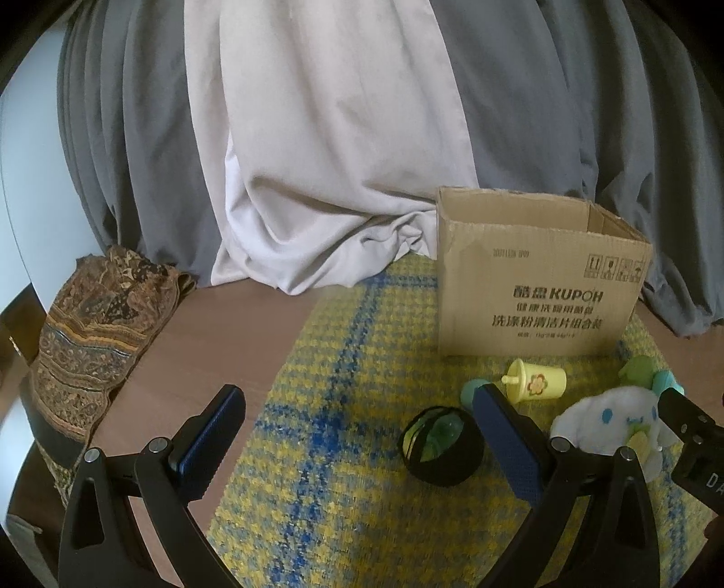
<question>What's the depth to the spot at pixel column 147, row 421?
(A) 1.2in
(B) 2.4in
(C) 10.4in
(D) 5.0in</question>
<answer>(C)</answer>
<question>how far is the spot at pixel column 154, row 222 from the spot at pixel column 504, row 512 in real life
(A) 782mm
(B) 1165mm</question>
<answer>(A)</answer>
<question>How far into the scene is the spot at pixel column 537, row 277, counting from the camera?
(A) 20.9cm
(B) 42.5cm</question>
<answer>(A)</answer>
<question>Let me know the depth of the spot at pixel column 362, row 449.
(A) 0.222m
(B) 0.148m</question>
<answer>(A)</answer>
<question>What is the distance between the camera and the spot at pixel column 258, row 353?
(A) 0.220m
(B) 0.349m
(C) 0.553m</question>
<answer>(B)</answer>
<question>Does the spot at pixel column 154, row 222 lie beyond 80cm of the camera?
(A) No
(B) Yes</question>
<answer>(A)</answer>
